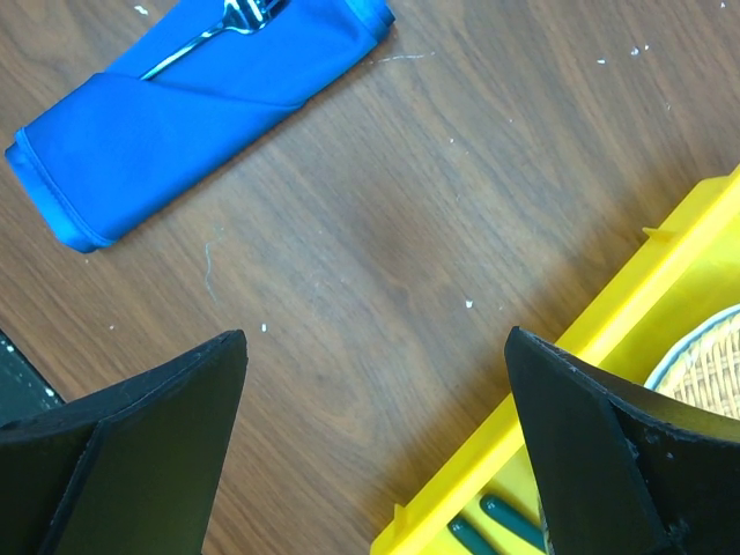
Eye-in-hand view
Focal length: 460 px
From fingertips to the yellow tray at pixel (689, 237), what's the distance, in inches?
7.0 inches

After a 4 inches push forward along its pointing axis, is the end effector still shy of the woven round dish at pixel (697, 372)? Answer yes or no.
No

Relative to the hand, does the woven round dish fall on the left or right?
Right

